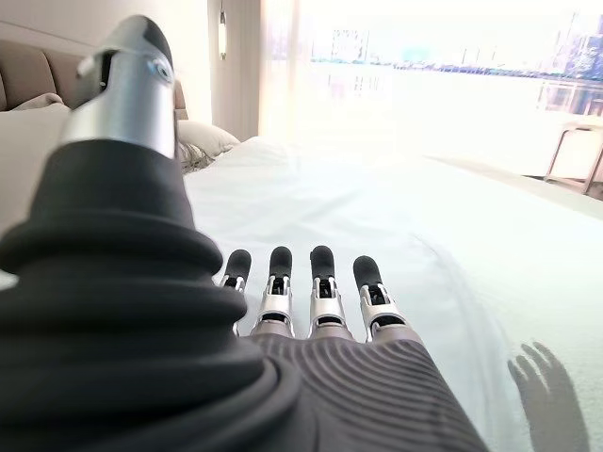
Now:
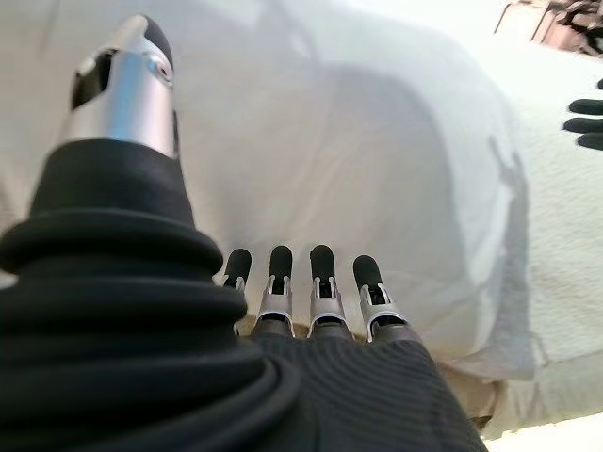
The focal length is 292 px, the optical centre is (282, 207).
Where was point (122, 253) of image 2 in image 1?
on the gripper
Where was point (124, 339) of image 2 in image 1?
on the gripper
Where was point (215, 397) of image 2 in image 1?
on the gripper
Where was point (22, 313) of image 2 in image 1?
on the gripper
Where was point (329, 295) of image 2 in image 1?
on the gripper
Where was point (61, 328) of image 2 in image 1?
on the gripper
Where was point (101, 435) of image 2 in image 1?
on the gripper
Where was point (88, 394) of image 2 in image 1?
on the gripper
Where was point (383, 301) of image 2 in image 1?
on the gripper
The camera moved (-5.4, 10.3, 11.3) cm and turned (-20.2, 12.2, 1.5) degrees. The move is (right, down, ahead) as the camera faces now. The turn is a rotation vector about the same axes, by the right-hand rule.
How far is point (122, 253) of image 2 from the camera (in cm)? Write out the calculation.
Same point in image 1: it moves with the camera, so can't triangulate
Depth ≈ 5.2 cm
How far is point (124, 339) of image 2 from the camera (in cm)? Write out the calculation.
Same point in image 1: it moves with the camera, so can't triangulate
Depth ≈ 4.9 cm
